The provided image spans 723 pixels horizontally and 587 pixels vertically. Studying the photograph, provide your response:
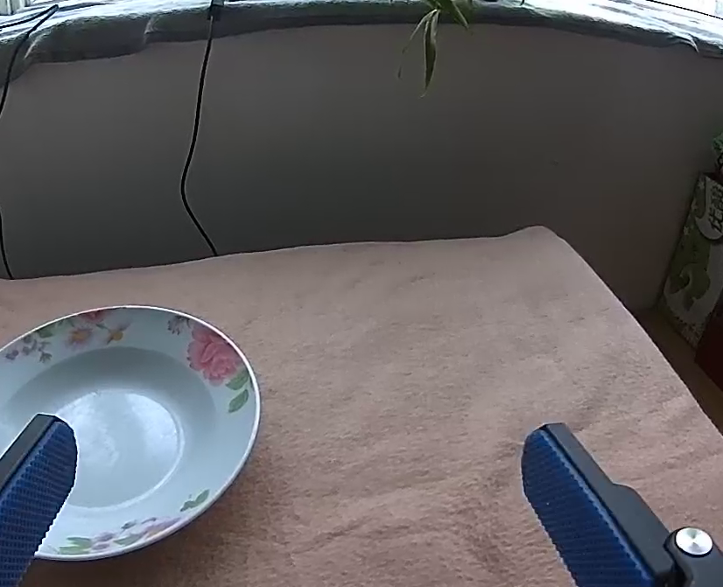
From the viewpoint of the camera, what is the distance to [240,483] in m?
0.258

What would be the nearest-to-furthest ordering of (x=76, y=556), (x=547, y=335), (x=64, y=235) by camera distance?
(x=76, y=556) < (x=547, y=335) < (x=64, y=235)

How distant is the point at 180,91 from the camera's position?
472 millimetres

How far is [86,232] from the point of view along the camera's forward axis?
52.1cm

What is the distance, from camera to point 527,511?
246 millimetres

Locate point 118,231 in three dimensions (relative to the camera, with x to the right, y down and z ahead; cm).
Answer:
(-25.7, -6.6, 53.0)

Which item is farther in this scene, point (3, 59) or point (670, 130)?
point (670, 130)

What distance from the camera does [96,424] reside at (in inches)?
10.91

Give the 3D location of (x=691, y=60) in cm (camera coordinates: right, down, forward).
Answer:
(44.9, -29.7, 57.1)

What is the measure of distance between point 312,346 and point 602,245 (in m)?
0.533

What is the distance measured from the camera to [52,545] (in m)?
0.190

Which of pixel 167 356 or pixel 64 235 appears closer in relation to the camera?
pixel 167 356

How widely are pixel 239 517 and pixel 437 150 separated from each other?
0.445m

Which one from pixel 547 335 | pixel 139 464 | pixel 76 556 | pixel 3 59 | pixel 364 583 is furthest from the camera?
pixel 3 59

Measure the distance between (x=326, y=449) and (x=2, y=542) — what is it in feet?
0.723

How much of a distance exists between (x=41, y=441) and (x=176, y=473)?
0.181 metres

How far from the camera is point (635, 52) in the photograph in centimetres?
55.3

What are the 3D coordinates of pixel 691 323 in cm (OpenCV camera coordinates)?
(51.9, 5.0, 72.8)

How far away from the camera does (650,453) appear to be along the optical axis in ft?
0.897

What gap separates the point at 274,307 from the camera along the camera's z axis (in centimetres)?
38.0

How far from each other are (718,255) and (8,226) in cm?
92.1

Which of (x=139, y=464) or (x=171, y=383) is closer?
(x=139, y=464)

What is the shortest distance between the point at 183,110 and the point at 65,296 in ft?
0.716
